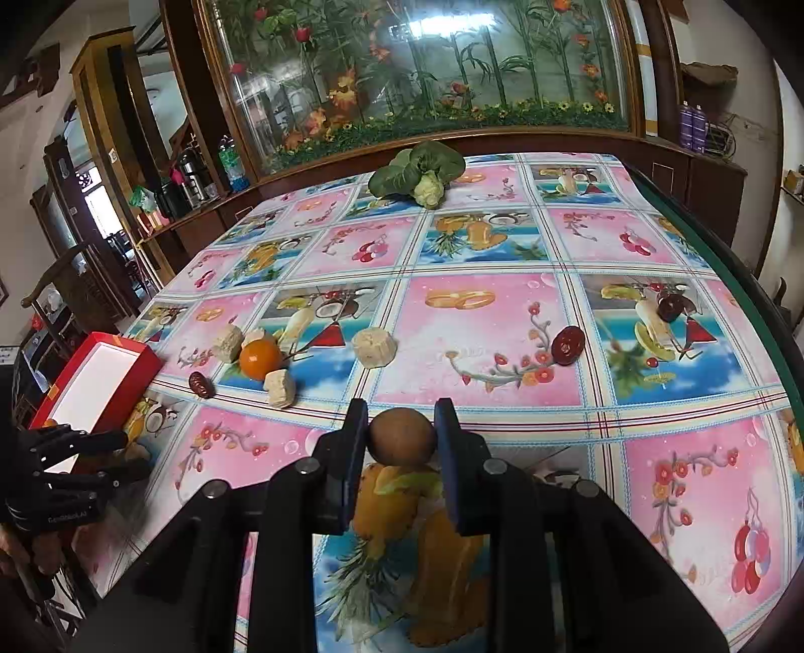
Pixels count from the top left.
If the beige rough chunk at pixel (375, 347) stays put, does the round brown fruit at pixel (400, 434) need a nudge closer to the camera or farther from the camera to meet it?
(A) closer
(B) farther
(B)
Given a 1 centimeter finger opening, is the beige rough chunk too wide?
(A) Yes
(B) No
(A)
